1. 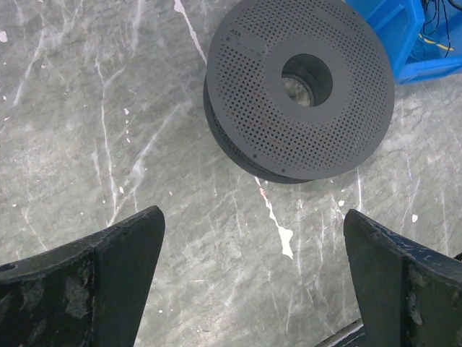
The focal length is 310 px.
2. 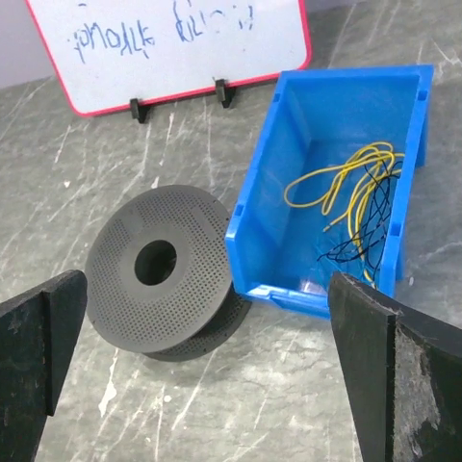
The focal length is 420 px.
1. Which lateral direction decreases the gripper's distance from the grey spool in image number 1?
right
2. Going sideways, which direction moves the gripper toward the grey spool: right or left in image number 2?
left
